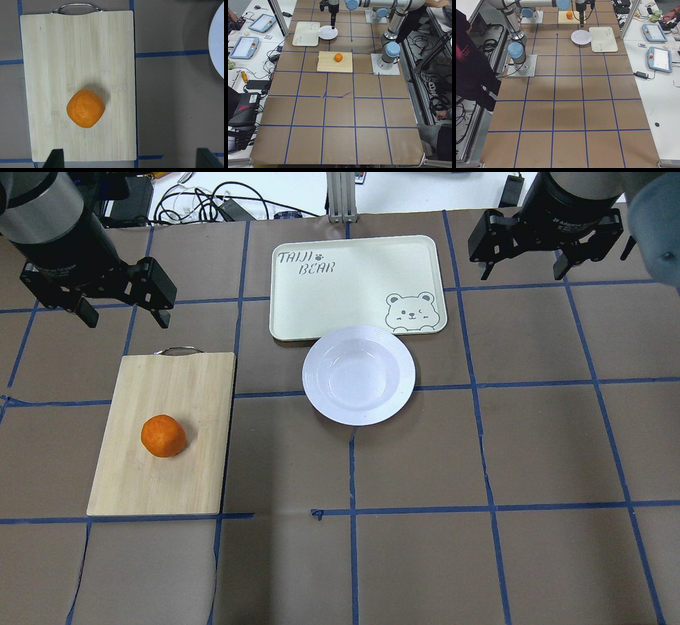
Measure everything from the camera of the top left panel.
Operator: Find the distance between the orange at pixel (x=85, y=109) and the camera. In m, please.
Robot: Close to 0.418 metres.
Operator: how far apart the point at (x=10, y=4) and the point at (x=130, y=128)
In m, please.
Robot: They're about 0.374 metres apart.
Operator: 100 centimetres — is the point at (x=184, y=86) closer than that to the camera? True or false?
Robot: True
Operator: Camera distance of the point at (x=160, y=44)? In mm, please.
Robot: Looks like 462 millimetres.
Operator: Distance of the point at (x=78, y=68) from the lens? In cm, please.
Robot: 46.0 centimetres from the camera.
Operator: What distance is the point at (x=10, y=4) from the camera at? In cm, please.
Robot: Its depth is about 45.3 centimetres.
